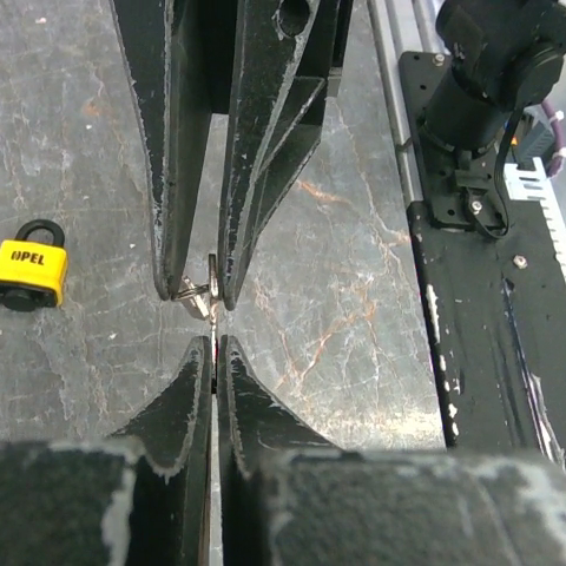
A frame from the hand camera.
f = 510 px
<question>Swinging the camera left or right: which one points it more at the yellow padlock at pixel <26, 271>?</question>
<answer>left</answer>
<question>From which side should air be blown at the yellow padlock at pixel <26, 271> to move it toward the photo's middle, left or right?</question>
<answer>left</answer>
